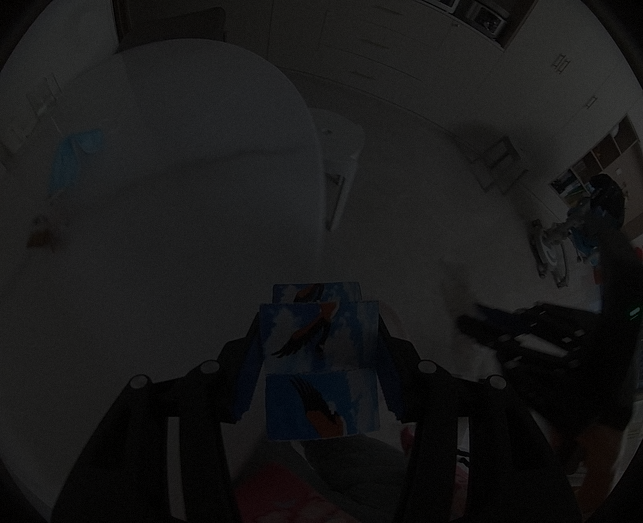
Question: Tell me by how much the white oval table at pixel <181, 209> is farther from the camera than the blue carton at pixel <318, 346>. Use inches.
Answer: about 6.7in

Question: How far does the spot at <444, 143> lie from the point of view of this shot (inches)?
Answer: about 63.2in

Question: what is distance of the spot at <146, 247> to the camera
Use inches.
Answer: about 9.6in

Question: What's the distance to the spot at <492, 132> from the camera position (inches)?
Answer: about 56.1in

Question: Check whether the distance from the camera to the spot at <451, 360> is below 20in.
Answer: no

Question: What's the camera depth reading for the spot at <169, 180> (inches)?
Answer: about 10.9in

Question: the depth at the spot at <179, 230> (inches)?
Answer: about 10.2in

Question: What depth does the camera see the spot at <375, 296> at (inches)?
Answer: about 42.5in

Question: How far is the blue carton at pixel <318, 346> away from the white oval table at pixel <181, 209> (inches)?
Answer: about 10.1in

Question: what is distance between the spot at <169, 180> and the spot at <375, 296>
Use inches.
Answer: about 37.8in

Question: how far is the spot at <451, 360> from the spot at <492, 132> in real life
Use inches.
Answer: about 69.2in

